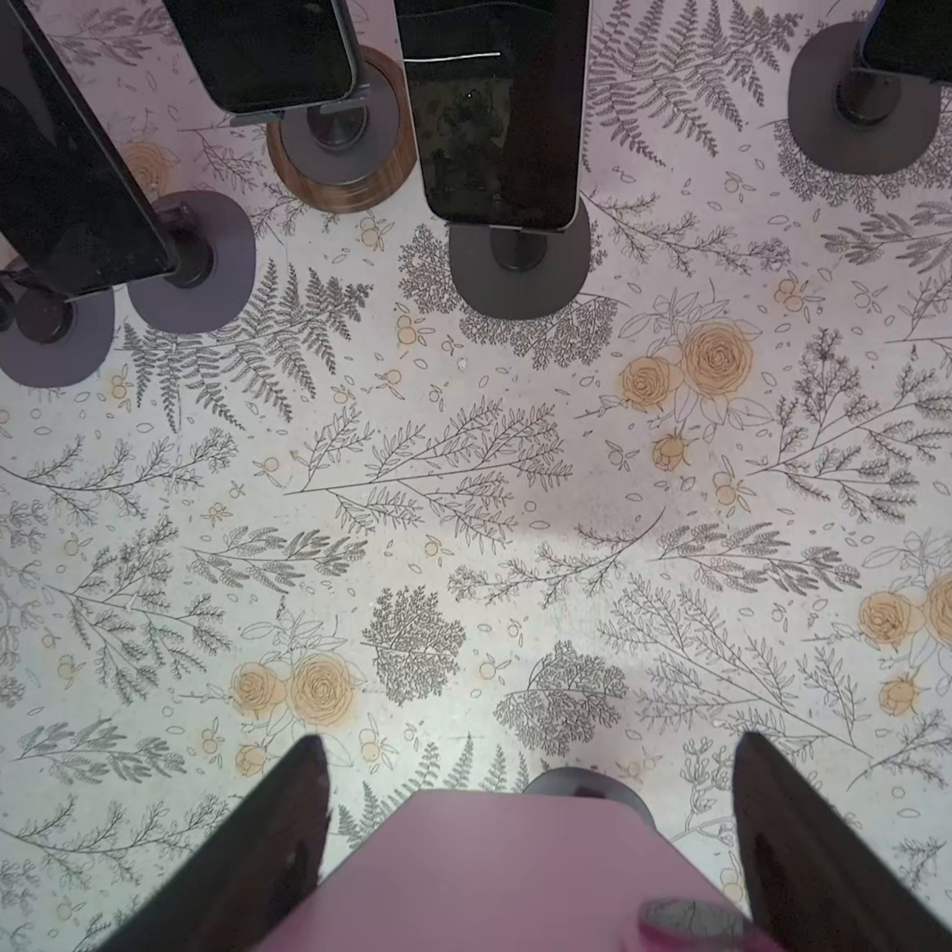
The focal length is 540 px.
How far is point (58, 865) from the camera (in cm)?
32.0
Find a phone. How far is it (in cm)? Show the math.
Pixel: (492, 57)
Edge pixels: (412, 115), (581, 115)
Apparent span = 581 - 412 = 169 px
True span ≈ 6.8 cm
Depth = focal length * true span / apparent span = 540 * 6.8 / 169 = 21.7 cm
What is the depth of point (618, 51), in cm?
31.2
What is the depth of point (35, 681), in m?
0.325
